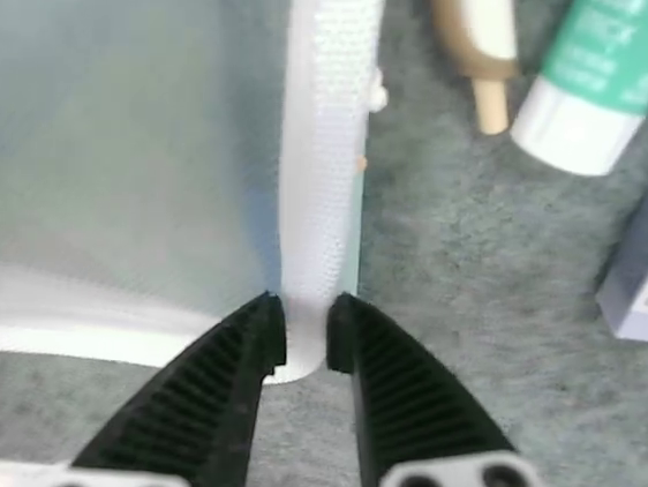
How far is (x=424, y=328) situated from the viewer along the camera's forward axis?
0.471 ft

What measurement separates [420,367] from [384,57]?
6.1 centimetres

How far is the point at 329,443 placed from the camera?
0.595 ft

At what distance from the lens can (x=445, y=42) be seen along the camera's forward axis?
0.325 feet

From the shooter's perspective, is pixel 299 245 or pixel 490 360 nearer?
pixel 299 245

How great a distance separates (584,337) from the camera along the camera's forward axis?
0.138 metres

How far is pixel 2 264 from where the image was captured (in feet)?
0.496

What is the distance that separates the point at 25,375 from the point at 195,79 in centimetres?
13.0

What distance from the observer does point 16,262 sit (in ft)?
0.492

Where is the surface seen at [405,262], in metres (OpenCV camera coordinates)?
(0.020, 0.005, 0.131)

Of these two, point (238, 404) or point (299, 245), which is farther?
point (299, 245)

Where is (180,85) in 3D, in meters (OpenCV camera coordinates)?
(-0.031, -0.034, 0.112)

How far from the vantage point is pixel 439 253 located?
12.8 cm

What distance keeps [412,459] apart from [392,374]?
2.2 centimetres

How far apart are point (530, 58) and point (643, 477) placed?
145 mm

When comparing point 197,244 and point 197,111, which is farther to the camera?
point 197,244

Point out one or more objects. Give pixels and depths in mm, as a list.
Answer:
- green-and-white glue tube [609, 53]: 90 mm

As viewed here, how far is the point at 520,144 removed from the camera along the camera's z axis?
0.345 feet
